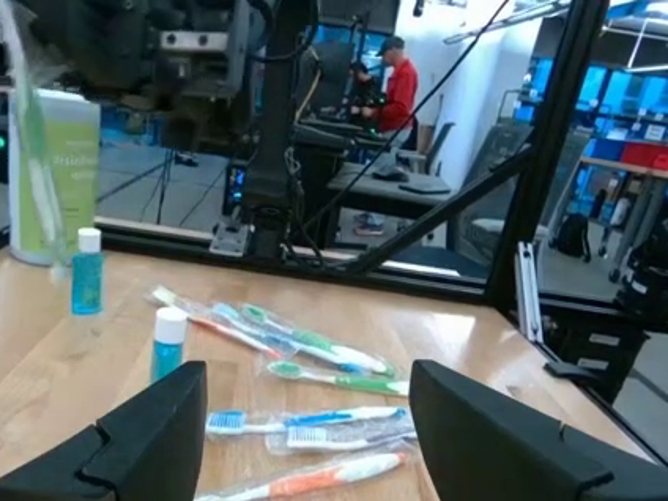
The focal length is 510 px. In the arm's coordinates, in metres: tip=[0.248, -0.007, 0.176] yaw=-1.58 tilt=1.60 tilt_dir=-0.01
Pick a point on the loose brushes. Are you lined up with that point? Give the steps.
Loose brushes: at (303, 426)
Going straight down, the gripper lands: below the image
Error right in the image ≈ 0.049 m
Error up in the image ≈ 0.252 m
Image right, in the arm's axes = (cos(yaw), sin(yaw)) = (cos(-1.58), sin(-1.58)) = (-0.009, -1.000)
Image up, in the arm's axes = (-sin(yaw), cos(yaw)) = (1.000, -0.009)
Move = error right × image right + error up × image up = 0.049 × (-0.009, -1.000) + 0.252 × (1.000, -0.009) = (0.252, -0.051) m
New position = tip + move = (0.248, -0.007) + (0.252, -0.051) = (0.500, -0.058) m
Distance to move = √(0.252² + (-0.051)²) = 0.257 m
Lined up (within 0.02 m)? 0.257 ≥ 0.02, so no
